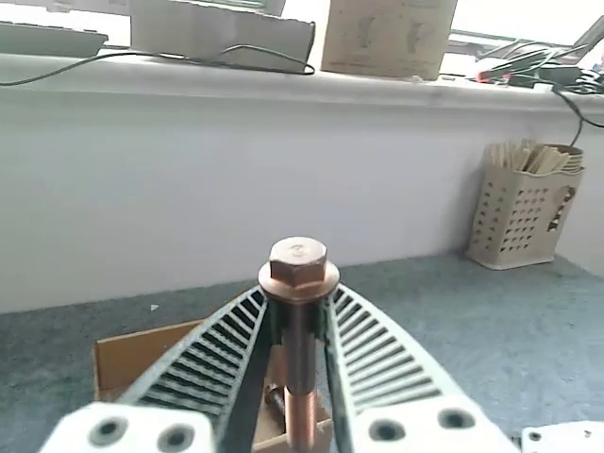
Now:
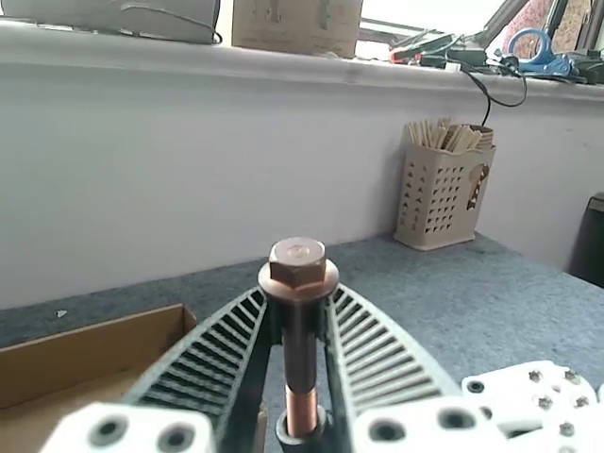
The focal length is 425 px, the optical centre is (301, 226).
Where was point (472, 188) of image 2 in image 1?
[555, 209]
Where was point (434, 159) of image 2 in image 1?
[515, 180]
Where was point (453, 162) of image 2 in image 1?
[536, 184]
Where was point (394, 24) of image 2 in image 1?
[484, 34]
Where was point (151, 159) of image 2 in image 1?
[242, 173]
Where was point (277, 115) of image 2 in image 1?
[359, 135]
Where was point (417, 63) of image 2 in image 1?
[505, 83]
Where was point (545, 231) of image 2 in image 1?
out of view
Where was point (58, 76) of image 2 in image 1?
[171, 102]
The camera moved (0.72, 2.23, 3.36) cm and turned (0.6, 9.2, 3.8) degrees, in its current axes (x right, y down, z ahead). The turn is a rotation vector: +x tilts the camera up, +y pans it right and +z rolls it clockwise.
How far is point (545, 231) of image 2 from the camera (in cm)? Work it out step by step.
Same point in image 1: out of view, so can't triangulate
Estimated depth ≈ 99.2 cm
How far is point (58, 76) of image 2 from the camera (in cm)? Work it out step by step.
Same point in image 1: (171, 102)
Lens distortion: small
Corrected for the turn = (171, 102) rotated by (-0.6, -9.2, -3.8) degrees = (84, 110)
Shift in y = 110 - 76 = 34 px
Pixels from centre = 110 - 226 = -116 px
Depth = (focal length * move down - pixels from centre * move ahead) / shift = (425 * 2.23 - (-116) * 3.36) / 34 = (947.75 - (-389.76)) / 34 = 1337.51 / 34 = 39.3 cm
